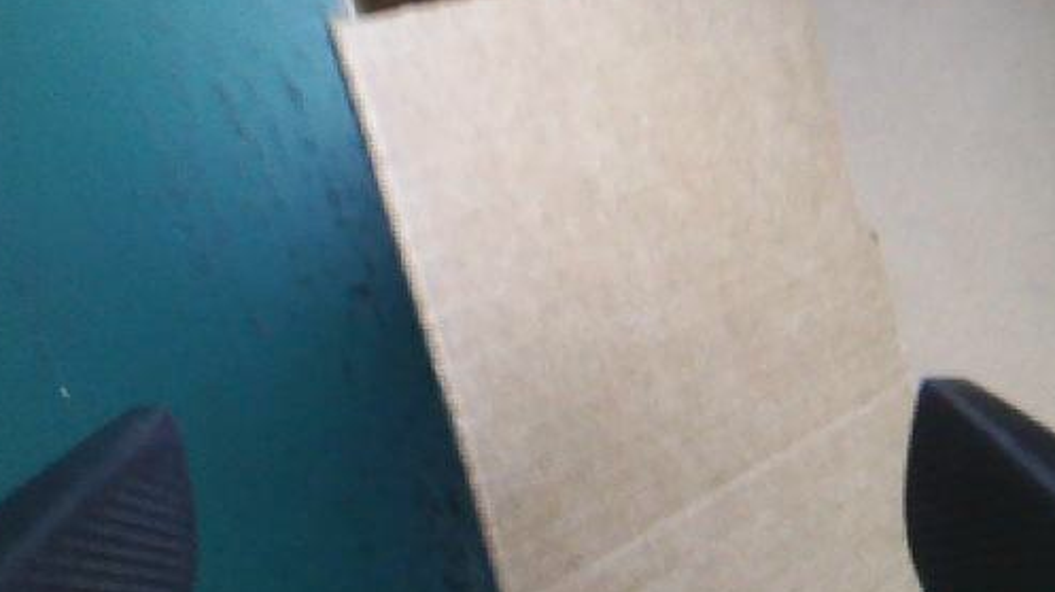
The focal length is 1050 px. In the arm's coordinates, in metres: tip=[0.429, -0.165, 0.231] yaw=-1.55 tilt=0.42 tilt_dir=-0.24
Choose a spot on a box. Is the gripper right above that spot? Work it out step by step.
Box: pixel (784, 98)
Spot straight below the gripper: (518, 413)
Offset right in the image ~ 0.052 m
Offset up in the image ~ 0.050 m
Image right, in the arm's axes = (cos(yaw), sin(yaw)) = (cos(-1.55), sin(-1.55)) = (0.021, -1.000)
Image up, in the arm's axes = (-sin(yaw), cos(yaw)) = (1.000, 0.021)
Move = offset right * image right + offset up * image up = 0.052 * (0.021, -1.000) + 0.050 * (1.000, 0.021) = (0.051, -0.051) m
Goal = tip + move = (0.429, -0.165) + (0.051, -0.051) = (0.480, -0.216) m
Distance to move = sqrt(0.051**2 + (-0.051)**2) = 0.072 m
Lined up (within 0.02 m)? 0.072 >= 0.02, so no
